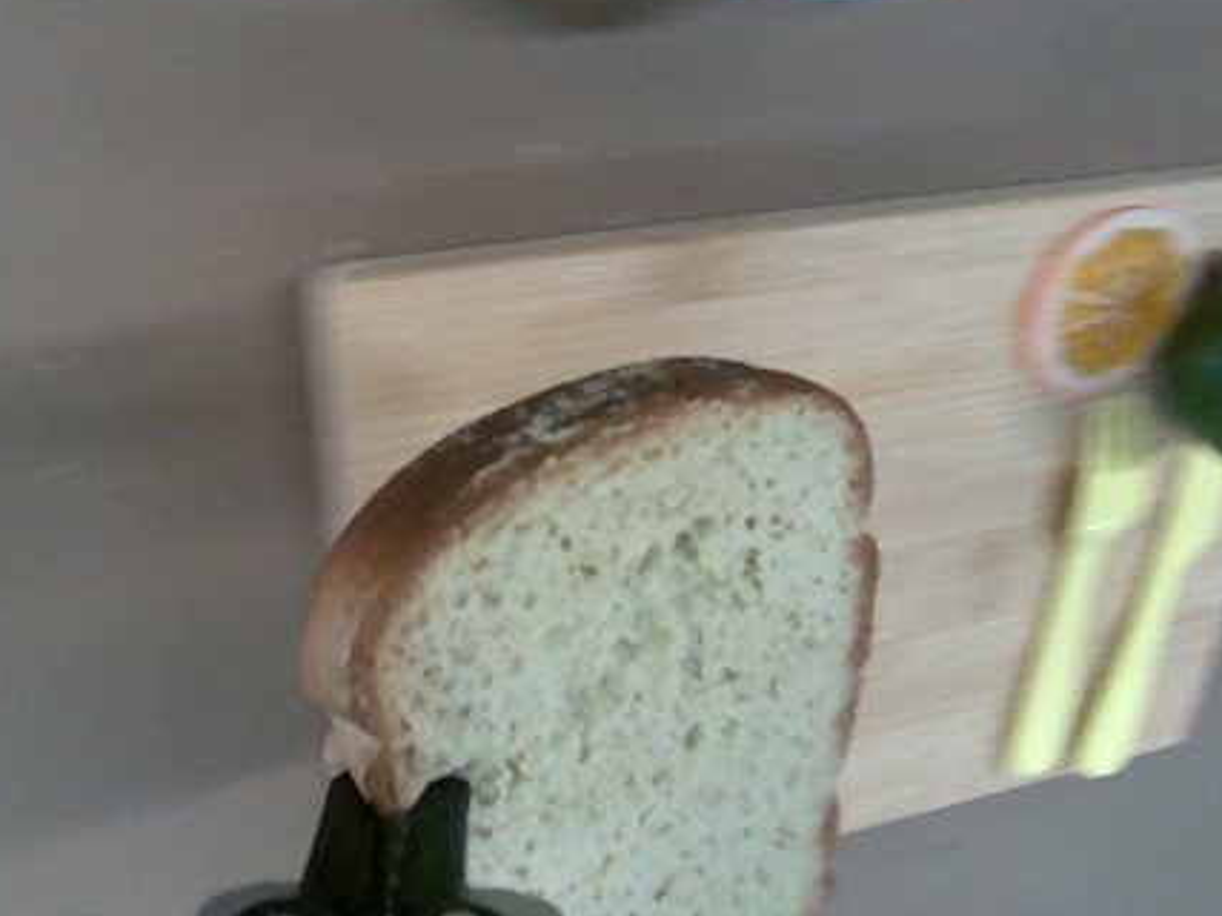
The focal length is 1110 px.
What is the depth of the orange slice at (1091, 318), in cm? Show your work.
Real size: about 5.8 cm
Opposite edges: (1049, 385), (1162, 209)
Size in pixels = sqrt((1162 - 1049)^2 + (385 - 209)^2) = 209 px
Distance from the camera = focal length * real size / size in pixels = 1110 * 5.8 / 209 = 30.8 cm
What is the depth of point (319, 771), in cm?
34.8
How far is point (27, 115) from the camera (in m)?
0.243
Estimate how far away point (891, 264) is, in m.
0.304
